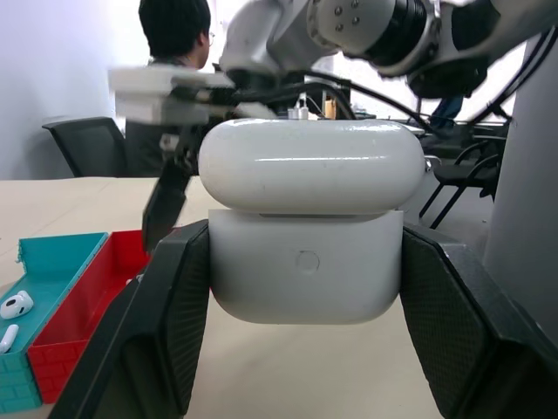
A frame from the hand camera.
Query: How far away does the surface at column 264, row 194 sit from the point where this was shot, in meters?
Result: 0.078 m
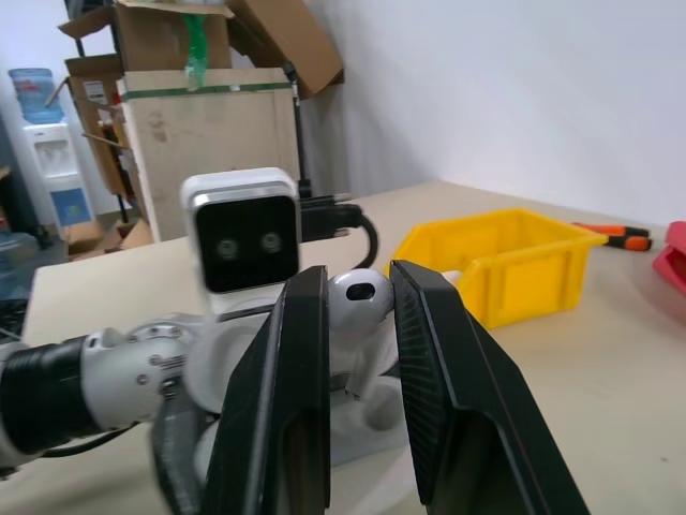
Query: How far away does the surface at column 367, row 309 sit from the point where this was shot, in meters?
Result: 0.095 m
